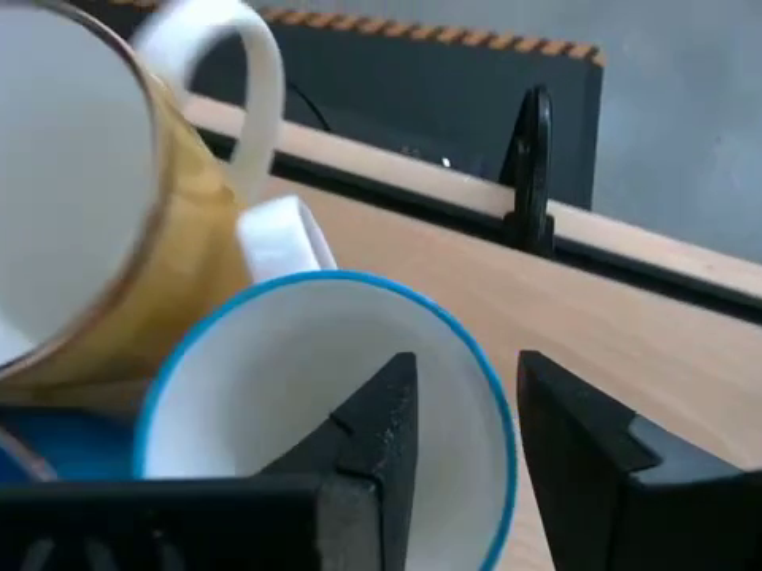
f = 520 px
Prompt: Is the gripper located left or right of the handle at (178, 34) in the camera view?
1. left 2. right
Response: 2. right

Prompt: Hey, if I nudge the gripper 200 millimeters forward, are the fingertips going to end up short of the handle at (178, 34)?
1. No 2. Yes
Response: 1. No

Prompt: up or down in the image to move the gripper toward the handle at (178, 34)?
1. up 2. down
Response: 1. up

